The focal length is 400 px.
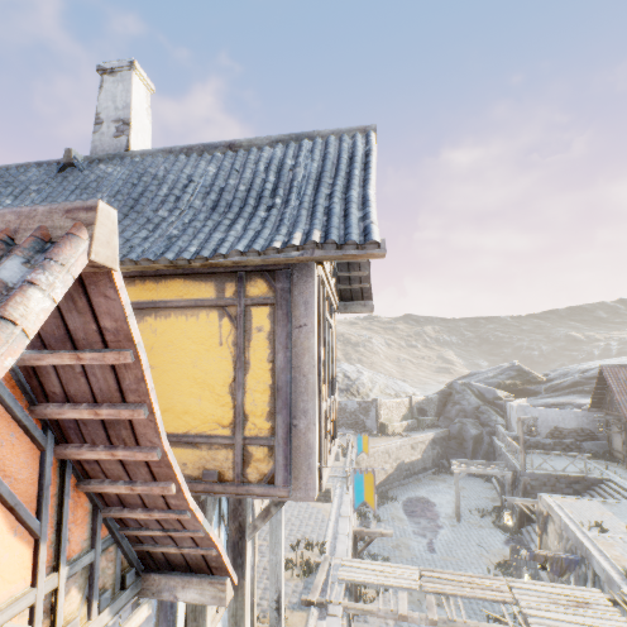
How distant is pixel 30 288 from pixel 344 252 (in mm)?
3707

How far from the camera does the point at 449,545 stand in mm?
21090

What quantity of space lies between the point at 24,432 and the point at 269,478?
3033 mm

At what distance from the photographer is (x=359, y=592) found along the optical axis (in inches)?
631

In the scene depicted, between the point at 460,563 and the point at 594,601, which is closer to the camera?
the point at 594,601

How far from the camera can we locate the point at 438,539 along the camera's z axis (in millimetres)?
21860

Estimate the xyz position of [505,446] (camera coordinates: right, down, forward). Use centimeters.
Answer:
(1390, 980, 3060)

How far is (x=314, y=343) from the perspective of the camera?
5.22 metres

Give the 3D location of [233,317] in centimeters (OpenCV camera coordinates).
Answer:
(-109, 6, 535)

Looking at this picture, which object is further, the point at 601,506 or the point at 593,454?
the point at 593,454

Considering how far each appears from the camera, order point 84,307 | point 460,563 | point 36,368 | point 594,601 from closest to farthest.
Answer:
point 84,307
point 36,368
point 594,601
point 460,563

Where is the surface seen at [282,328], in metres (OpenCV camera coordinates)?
(-0.42, 0.19, 5.21)

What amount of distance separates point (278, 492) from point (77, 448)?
2.72m

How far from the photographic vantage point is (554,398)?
133 feet

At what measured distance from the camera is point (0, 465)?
96.2 inches

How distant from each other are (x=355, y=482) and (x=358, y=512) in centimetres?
2242

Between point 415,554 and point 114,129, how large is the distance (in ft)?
70.6

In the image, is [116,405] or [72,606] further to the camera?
[72,606]

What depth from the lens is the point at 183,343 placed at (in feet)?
17.6

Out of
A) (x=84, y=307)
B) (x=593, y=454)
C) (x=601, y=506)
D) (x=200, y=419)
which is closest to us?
(x=84, y=307)

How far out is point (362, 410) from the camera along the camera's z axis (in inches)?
1451

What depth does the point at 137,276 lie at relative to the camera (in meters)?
5.54

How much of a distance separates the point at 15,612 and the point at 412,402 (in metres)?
41.0
